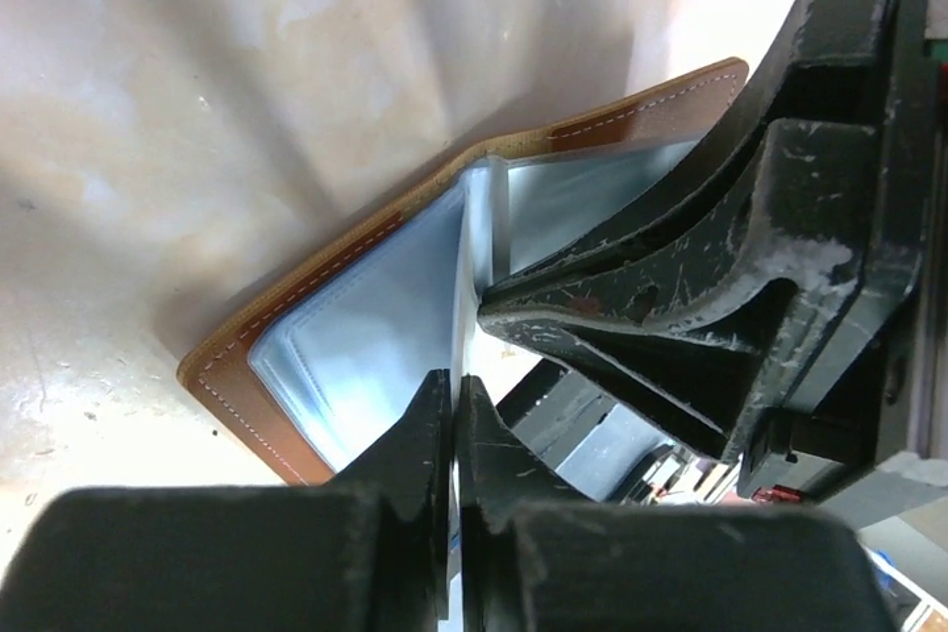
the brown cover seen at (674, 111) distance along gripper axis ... 71 mm
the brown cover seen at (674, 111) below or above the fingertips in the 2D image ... above
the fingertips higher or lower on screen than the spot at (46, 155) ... lower
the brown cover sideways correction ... right: 65 mm
